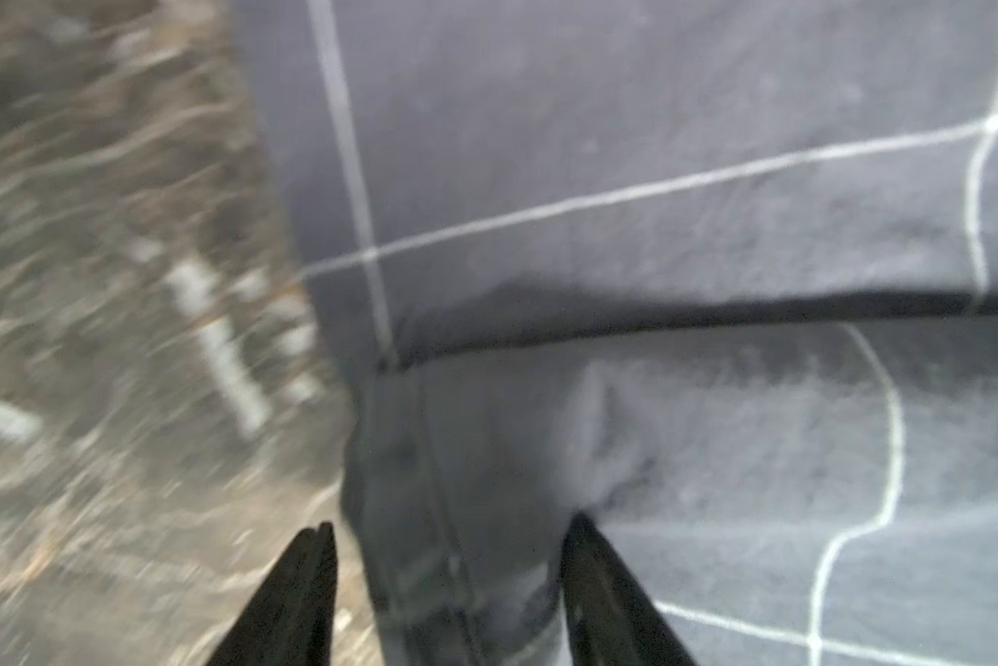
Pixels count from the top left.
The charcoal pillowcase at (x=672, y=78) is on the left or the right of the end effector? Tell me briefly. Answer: Right, judging by the image.
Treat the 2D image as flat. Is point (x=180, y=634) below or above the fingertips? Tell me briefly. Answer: Point (x=180, y=634) appears below the fingertips in the 2D image.
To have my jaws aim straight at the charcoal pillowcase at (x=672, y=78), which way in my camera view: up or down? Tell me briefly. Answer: Up, toward the charcoal pillowcase at (x=672, y=78).
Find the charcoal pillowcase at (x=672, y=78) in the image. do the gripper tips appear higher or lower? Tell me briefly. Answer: In the image, the gripper tips appear lower than the charcoal pillowcase at (x=672, y=78).
